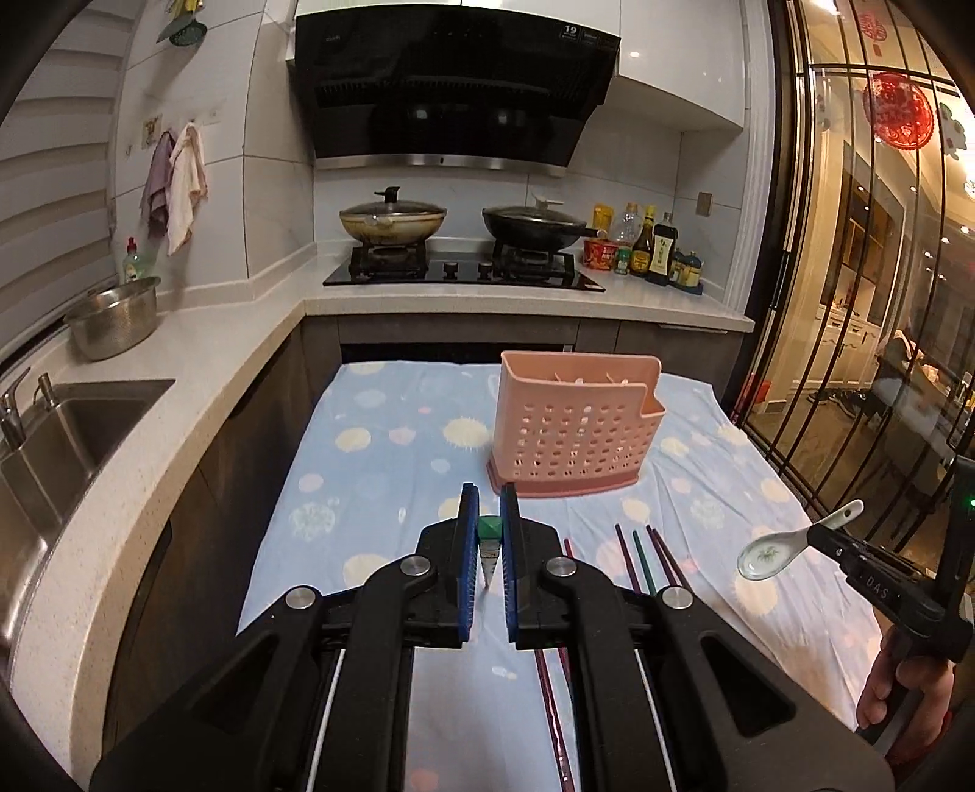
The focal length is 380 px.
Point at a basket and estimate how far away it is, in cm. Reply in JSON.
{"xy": [577, 421], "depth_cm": 36.0}
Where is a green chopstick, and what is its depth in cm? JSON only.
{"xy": [645, 565], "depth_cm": 32.6}
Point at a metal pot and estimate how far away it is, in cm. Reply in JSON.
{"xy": [394, 221], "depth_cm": 89.8}
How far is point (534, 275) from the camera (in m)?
1.06
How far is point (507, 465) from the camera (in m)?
0.39
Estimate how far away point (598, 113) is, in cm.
111.6
